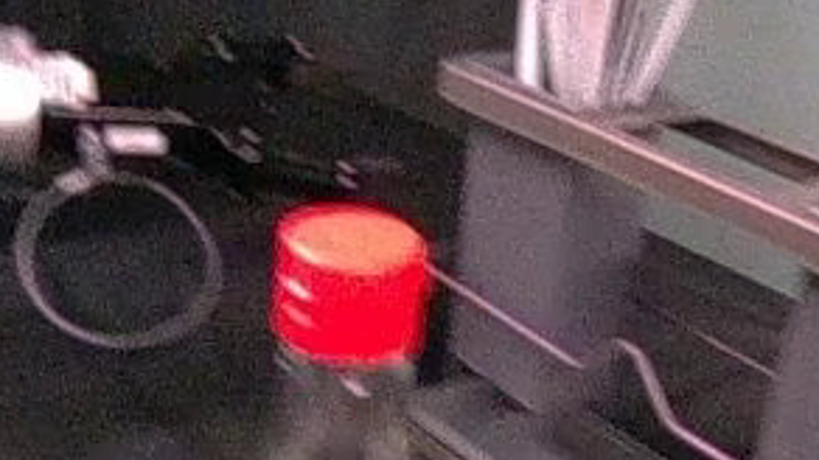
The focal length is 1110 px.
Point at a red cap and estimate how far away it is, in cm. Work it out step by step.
Pixel: (352, 270)
Opposite edges: (276, 280), (428, 288)
Size in pixels = sqrt((428 - 276)^2 + (288 - 280)^2) = 152 px
Actual size: about 3.1 cm
Depth = focal length * actual size / size in pixels = 1110 * 3.1 / 152 = 22.6 cm
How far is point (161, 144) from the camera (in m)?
0.46
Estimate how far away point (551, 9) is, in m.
0.39
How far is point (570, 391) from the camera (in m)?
0.42
